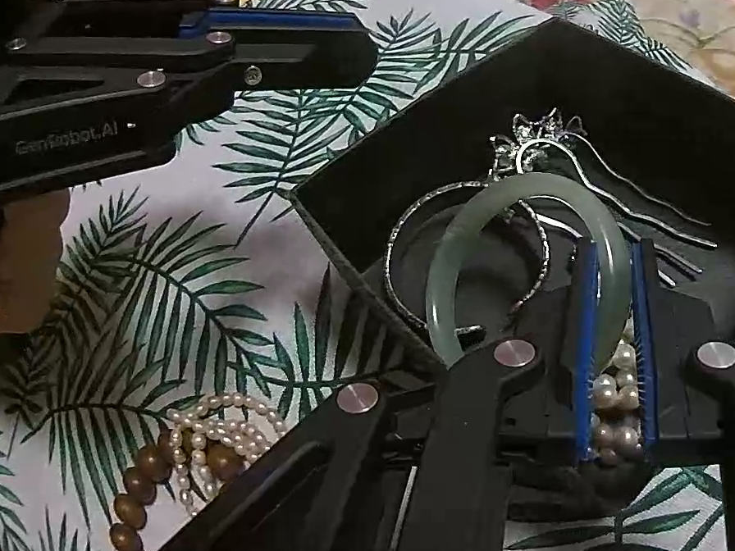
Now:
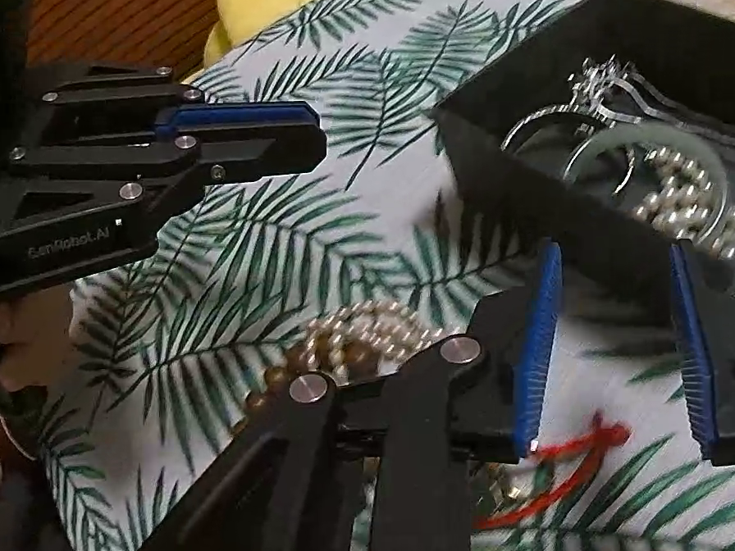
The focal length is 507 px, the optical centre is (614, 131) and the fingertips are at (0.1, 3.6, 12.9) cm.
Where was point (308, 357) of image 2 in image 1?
[174, 450]
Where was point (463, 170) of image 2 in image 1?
[334, 263]
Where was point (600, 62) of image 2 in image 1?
[535, 118]
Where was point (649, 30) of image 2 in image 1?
[599, 80]
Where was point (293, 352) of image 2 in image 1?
[162, 439]
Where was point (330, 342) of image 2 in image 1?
[193, 440]
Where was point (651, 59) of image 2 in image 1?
[602, 118]
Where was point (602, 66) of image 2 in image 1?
[538, 121]
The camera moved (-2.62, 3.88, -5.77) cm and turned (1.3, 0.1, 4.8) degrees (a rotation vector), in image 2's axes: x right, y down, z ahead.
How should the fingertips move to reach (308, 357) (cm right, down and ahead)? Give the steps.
Same point in image 1: (174, 450)
Lens distortion: too large to triangulate
Depth ~ 15.0 cm
Right of the camera ~ -11.4 cm
Down from the camera ~ 8.5 cm
From the fingertips = (right, down, depth) - fingertips = (-11.4, 8.5, 15.0) - (0.1, 3.6, 12.9) = (-11.5, 4.9, 2.1) cm
Between the fingers? no
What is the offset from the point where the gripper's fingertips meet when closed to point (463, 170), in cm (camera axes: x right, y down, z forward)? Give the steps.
Same point in image 1: (334, 263)
Lens distortion: too large to triangulate
Depth ~ 20.0 cm
Right of the camera ~ -6.2 cm
Down from the camera ~ 1.6 cm
From the fingertips = (right, down, depth) - fingertips = (-6.2, 1.6, 20.0) - (0.1, 3.6, 12.9) = (-6.3, -2.0, 7.1) cm
Between the fingers? no
